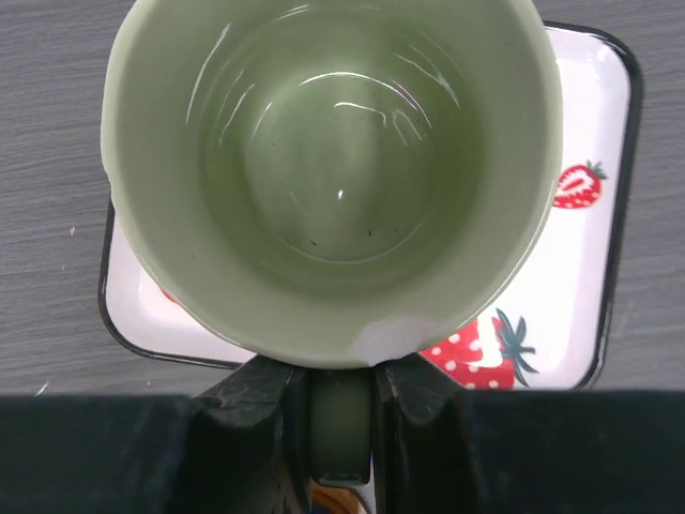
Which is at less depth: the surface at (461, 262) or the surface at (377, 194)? The surface at (461, 262)
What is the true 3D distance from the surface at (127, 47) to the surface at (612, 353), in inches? ~14.1 inches
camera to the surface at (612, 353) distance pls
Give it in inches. ~13.0 inches
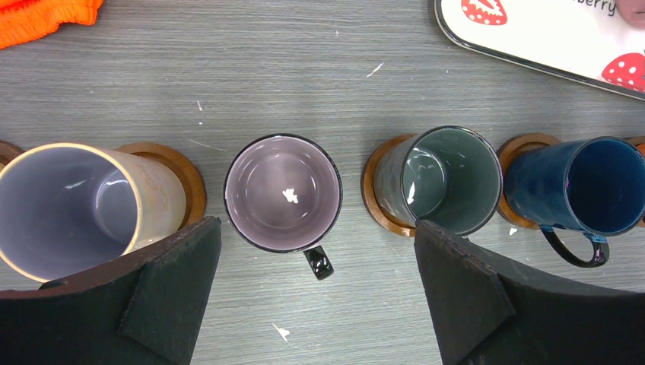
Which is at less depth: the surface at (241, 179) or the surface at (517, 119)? The surface at (241, 179)
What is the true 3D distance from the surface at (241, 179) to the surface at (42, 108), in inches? ~7.8 inches
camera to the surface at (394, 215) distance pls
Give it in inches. ~12.5 inches
